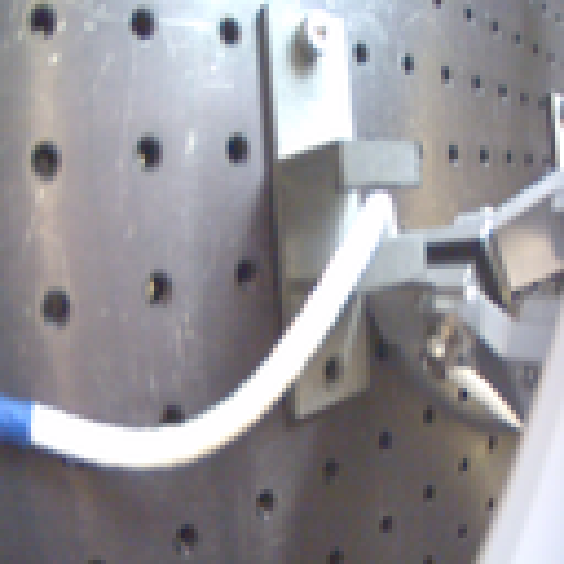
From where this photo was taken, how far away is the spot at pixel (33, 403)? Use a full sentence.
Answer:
The camera sees the spot at pixel (33, 403) at a depth of 8.3 cm.
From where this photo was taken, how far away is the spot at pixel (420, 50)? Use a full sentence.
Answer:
The camera sees the spot at pixel (420, 50) at a depth of 15.7 cm.
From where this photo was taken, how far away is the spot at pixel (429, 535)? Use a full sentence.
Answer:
The camera sees the spot at pixel (429, 535) at a depth of 16.5 cm.
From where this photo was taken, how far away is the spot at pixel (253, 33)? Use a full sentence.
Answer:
The camera sees the spot at pixel (253, 33) at a depth of 11.5 cm.
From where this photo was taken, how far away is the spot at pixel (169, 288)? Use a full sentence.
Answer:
The camera sees the spot at pixel (169, 288) at a depth of 10.5 cm.
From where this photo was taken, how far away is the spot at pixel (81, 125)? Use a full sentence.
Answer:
The camera sees the spot at pixel (81, 125) at a depth of 9.1 cm.
